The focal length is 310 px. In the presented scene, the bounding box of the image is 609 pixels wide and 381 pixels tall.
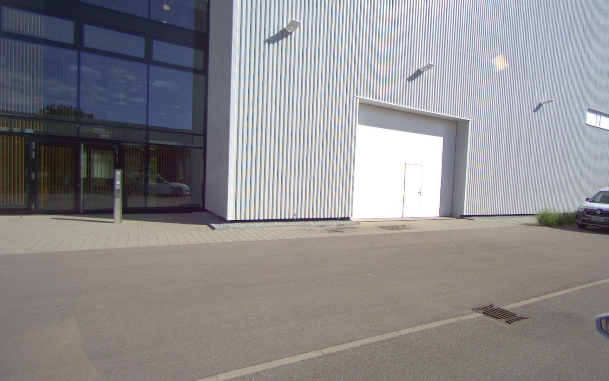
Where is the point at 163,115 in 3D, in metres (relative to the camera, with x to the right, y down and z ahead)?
(-5.40, -2.81, 11.77)

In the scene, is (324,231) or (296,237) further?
(324,231)

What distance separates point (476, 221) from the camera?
12.7m

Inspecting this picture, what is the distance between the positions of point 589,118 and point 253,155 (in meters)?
23.4

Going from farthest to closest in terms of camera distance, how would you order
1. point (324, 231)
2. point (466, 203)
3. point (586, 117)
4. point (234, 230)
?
point (586, 117)
point (466, 203)
point (324, 231)
point (234, 230)

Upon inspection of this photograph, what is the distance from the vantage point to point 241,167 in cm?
949

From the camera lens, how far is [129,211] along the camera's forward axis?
452 inches

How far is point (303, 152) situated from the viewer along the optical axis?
10.4 meters

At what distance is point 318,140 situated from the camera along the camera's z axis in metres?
10.7

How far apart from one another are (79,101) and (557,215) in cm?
1956

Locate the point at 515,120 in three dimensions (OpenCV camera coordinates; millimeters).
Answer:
(10922, -3623, 16321)

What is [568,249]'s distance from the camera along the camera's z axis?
829 centimetres

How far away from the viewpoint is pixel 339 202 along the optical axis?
11258mm

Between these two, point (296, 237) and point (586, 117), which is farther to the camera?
point (586, 117)

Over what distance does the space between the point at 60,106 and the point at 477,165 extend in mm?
17071

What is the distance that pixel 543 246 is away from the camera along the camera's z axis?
8535 mm

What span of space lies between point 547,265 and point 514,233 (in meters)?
4.28

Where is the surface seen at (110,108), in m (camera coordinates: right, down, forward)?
(-6.89, -2.83, 10.97)

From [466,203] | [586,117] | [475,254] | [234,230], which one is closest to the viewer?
[475,254]

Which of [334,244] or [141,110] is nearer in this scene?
[334,244]

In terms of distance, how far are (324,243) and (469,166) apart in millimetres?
10575

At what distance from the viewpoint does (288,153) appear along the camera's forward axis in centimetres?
1023

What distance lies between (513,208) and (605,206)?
4565 millimetres
